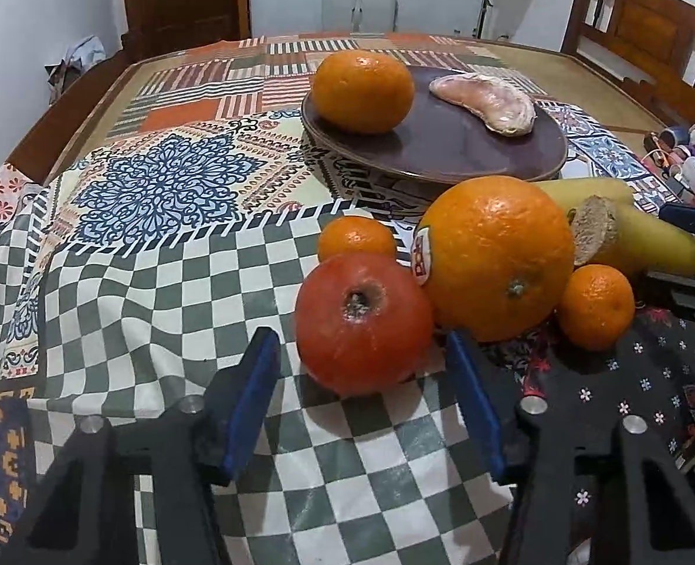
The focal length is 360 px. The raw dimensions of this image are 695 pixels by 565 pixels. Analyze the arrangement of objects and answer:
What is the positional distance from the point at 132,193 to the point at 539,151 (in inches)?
11.15

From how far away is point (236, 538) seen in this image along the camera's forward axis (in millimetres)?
91

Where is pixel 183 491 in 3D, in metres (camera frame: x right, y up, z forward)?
(-0.030, -0.039, 0.053)

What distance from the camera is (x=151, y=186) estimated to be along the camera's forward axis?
0.704 feet

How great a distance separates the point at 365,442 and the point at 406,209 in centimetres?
12.8

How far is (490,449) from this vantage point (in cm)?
7.1

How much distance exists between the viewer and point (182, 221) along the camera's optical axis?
19.2cm

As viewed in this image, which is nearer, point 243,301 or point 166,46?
point 243,301

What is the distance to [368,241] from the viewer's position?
5.70 inches

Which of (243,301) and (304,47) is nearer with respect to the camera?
(243,301)

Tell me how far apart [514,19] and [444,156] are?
2.13 m

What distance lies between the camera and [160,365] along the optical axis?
123 mm

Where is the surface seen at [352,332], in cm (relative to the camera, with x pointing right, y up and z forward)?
(0.1, -1.4, 10.2)

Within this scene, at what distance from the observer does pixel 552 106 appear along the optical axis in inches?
12.34

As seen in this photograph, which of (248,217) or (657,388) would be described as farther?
(248,217)

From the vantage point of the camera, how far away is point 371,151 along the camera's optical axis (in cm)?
21.0

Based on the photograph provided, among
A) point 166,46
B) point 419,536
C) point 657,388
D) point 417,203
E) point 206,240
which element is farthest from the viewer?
point 166,46

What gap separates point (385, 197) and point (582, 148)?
208 millimetres

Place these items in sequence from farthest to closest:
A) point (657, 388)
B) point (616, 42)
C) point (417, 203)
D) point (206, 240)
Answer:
1. point (616, 42)
2. point (417, 203)
3. point (206, 240)
4. point (657, 388)

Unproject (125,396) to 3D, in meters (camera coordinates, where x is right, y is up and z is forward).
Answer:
(-0.090, -0.048, 0.122)

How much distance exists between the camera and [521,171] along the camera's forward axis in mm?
198

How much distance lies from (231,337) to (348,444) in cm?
6.6
